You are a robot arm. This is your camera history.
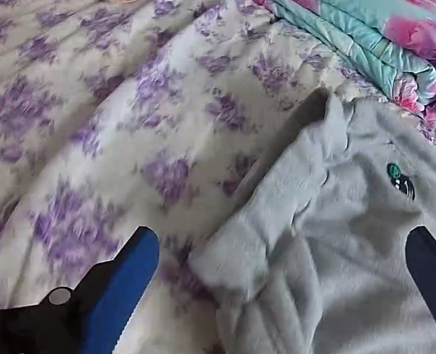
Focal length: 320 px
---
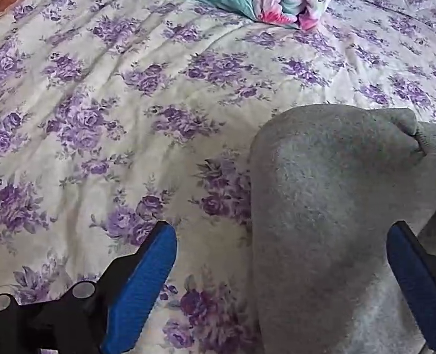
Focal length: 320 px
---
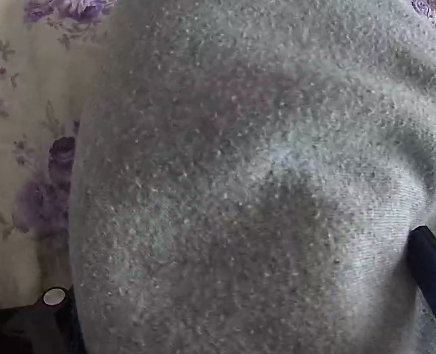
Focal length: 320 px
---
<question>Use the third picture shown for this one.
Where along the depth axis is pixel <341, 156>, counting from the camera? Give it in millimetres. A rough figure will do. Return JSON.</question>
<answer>{"answer_mm": 83}</answer>
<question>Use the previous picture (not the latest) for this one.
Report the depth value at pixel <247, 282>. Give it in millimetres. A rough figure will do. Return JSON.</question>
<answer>{"answer_mm": 179}</answer>
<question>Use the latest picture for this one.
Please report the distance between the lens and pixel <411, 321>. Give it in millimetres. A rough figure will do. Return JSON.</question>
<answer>{"answer_mm": 86}</answer>
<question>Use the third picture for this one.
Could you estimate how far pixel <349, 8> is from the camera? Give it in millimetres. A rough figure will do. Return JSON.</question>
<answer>{"answer_mm": 87}</answer>
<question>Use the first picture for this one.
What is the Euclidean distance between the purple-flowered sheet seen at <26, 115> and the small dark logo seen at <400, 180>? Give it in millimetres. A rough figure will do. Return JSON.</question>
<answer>{"answer_mm": 380}</answer>
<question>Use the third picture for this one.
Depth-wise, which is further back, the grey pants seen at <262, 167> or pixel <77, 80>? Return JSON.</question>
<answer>{"answer": "pixel <77, 80>"}</answer>
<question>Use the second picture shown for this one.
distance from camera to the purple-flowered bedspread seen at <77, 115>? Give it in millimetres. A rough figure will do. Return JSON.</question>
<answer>{"answer_mm": 260}</answer>
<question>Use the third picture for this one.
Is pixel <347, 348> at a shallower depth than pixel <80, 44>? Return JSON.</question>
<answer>{"answer": true}</answer>
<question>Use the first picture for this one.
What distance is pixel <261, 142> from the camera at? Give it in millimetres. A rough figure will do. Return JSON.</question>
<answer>{"answer_mm": 311}</answer>
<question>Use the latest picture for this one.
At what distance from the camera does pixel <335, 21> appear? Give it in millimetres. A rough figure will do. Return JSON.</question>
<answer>{"answer_mm": 87}</answer>
